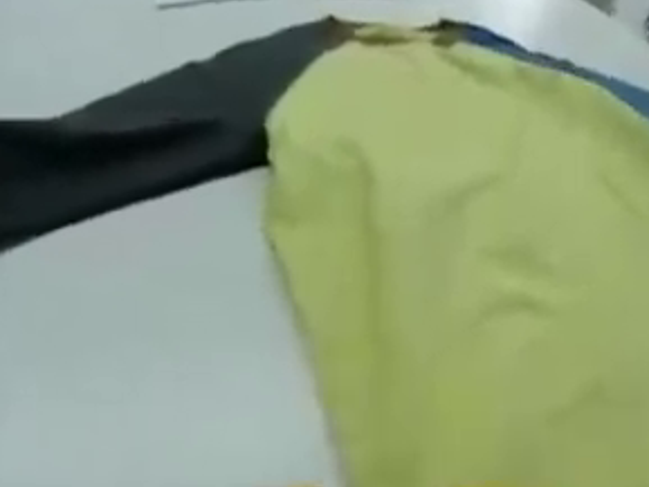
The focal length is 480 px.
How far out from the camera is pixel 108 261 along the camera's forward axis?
0.722 feet

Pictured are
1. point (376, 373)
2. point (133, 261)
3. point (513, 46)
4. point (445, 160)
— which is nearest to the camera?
point (376, 373)

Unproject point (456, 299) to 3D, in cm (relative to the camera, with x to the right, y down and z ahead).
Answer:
(5.9, 2.5, 20.6)

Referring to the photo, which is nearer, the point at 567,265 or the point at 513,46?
the point at 567,265

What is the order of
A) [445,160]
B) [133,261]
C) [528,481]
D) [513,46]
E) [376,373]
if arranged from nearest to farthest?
[528,481], [376,373], [133,261], [445,160], [513,46]

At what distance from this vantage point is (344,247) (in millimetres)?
226

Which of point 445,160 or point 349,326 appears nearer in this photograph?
point 349,326

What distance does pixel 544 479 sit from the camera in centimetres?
14.7

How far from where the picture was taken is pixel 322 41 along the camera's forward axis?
15.05 inches

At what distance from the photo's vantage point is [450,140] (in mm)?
297

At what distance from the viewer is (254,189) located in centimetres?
25.6

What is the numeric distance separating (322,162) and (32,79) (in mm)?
280

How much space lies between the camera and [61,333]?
0.19 metres

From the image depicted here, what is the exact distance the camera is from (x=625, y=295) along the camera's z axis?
0.699 feet

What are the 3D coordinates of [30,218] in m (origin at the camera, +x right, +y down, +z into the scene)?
(-0.169, -0.018, 0.236)

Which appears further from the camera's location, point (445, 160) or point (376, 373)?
point (445, 160)

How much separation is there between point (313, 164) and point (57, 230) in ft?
0.49

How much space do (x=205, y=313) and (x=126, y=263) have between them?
5.4cm

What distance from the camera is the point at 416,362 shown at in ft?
0.60

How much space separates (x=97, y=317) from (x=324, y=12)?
0.39m

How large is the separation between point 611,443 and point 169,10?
1.735 ft

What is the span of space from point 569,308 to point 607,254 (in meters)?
0.06

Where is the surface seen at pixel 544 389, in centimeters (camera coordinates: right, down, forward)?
(9.0, 5.9, 17.4)
